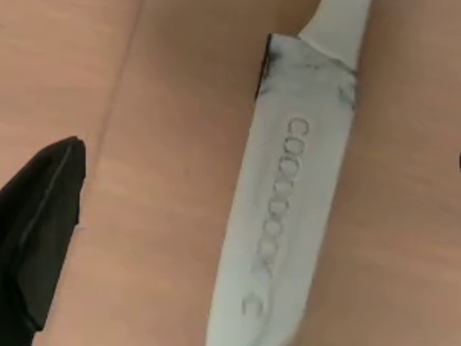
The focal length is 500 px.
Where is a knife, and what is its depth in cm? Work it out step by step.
Location: (308, 80)
Edge pixels: (251, 130), (343, 150)
Apparent size = √((343 − 251)² + (150 − 130)²) = 94 px
Physical size ≈ 4.4 cm
Distance from the camera = focal length × physical size ÷ apparent size = 500 × 4.4 ÷ 94 = 23.4 cm
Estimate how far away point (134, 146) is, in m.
0.242
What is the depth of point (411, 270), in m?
0.235
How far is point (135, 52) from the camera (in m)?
0.248
